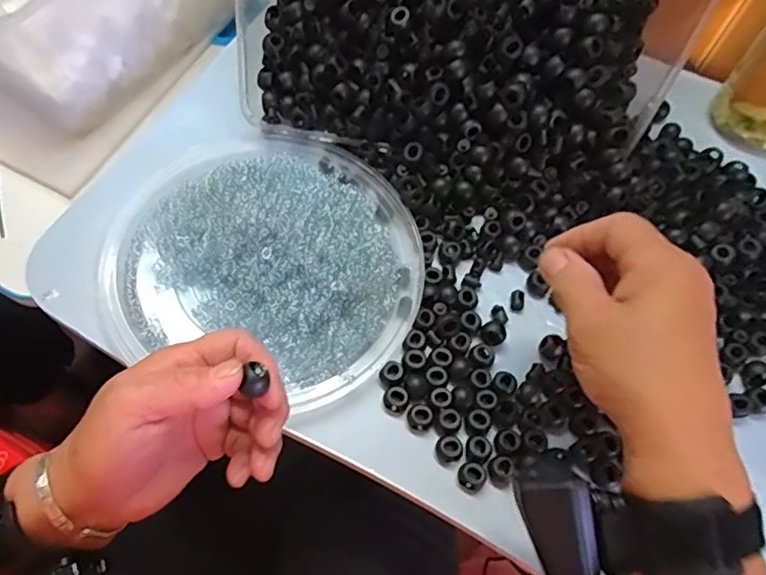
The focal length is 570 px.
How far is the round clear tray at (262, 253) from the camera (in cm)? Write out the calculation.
Edges: (113, 230), (401, 346)
Actual size ≈ 23.1 cm
Apparent size = √((401 - 113)² + (346 - 230)²) = 310 px
Depth = focal length · actual size / apparent size = 570 · 23.1 / 310 = 42.5 cm
